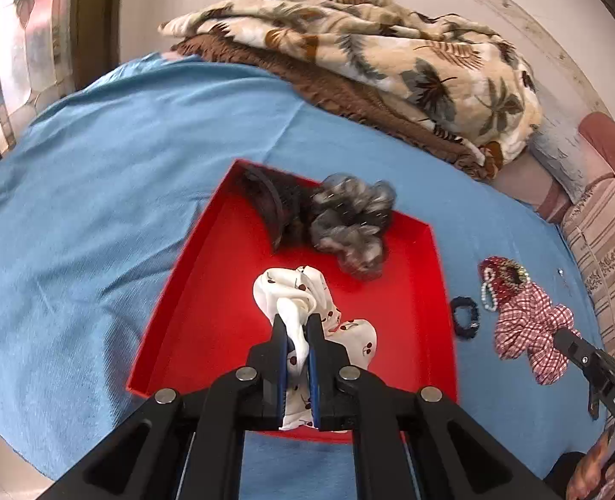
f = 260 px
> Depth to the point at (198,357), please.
16.0 centimetres
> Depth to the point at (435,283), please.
24.3 centimetres
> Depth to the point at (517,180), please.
54.2 centimetres
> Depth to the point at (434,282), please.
24.5 centimetres
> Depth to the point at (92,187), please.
21.5 centimetres
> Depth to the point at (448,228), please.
35.6 centimetres
